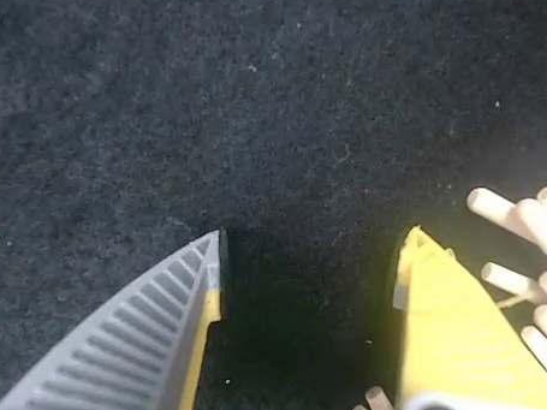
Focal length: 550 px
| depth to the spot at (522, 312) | 12.8 centimetres. |
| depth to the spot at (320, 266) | 12.4 centimetres. |
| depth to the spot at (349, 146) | 11.7 centimetres. |
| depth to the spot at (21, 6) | 10.4 centimetres. |
